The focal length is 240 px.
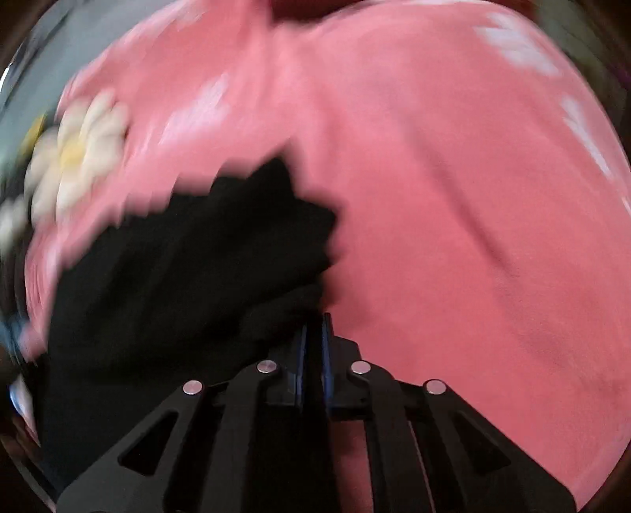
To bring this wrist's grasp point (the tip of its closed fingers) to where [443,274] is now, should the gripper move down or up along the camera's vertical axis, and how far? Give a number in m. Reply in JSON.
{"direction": "up", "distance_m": 0.025}

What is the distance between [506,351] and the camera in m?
0.110

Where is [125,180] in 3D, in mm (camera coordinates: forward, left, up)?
(428, 453, 181)

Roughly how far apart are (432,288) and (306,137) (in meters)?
0.239

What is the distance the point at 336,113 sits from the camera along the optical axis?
1.037 feet

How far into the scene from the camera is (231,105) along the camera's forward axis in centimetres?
45.7

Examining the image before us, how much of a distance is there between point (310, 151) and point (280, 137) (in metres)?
0.069

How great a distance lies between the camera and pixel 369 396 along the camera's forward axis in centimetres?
6.5

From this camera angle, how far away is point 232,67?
51.2cm

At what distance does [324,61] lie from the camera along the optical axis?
371 millimetres

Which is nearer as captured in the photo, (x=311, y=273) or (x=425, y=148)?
(x=311, y=273)

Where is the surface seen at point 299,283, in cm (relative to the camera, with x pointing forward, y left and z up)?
(13.6, 0.9, -1.5)

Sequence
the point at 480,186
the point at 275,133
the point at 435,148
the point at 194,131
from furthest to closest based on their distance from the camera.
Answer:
the point at 194,131
the point at 275,133
the point at 435,148
the point at 480,186

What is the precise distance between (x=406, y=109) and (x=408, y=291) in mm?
205

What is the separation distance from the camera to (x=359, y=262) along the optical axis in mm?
165

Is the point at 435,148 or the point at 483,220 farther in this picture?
the point at 435,148

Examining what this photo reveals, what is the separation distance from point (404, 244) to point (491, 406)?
0.423ft

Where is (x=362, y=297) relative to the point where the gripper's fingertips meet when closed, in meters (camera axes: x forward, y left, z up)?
(0.020, -0.028, 0.011)

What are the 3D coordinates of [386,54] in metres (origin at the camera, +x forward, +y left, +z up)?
(0.230, -0.095, 0.270)

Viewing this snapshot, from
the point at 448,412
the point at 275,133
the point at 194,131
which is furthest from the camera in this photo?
the point at 194,131

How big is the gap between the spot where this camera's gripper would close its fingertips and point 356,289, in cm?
3.8

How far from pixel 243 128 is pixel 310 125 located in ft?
0.429

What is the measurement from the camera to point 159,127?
1.813 feet

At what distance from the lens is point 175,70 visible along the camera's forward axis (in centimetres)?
52.1

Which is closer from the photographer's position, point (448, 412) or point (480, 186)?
point (448, 412)

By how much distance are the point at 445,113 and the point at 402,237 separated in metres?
0.147

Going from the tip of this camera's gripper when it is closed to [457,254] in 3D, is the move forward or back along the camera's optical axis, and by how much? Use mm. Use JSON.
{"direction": "forward", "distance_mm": 27}
